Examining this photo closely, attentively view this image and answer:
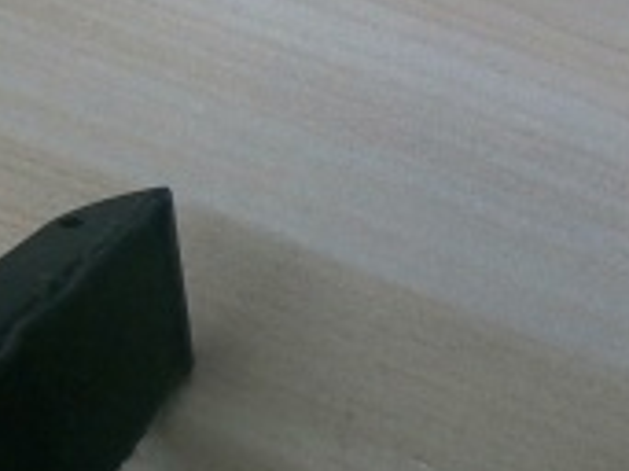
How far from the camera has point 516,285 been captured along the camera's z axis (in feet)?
0.33

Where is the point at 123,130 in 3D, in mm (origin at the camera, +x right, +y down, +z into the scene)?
(-26, -15, 121)

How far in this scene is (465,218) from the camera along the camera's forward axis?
105mm

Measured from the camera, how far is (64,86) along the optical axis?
0.13 metres

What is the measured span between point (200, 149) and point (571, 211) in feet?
0.17

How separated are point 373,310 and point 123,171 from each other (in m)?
0.04

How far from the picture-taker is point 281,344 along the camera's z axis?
104mm

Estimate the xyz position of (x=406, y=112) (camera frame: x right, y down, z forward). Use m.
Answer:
(0.013, -0.017, 0.113)

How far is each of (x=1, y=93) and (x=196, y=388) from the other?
2.17 inches

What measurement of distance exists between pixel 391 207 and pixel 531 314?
0.077 ft

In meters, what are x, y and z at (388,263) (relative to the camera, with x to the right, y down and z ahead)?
(0.010, 0.004, 0.105)

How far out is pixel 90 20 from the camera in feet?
0.43

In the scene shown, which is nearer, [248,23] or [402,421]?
[402,421]

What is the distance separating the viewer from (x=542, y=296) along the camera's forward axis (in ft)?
0.33

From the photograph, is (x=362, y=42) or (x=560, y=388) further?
(x=362, y=42)

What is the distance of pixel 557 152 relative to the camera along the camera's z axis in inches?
4.17

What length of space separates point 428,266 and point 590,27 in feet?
0.14

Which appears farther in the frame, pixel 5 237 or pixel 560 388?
pixel 5 237

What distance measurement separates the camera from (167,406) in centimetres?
10.4

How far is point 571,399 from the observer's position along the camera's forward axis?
0.09m

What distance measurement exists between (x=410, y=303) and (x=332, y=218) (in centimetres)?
1.6
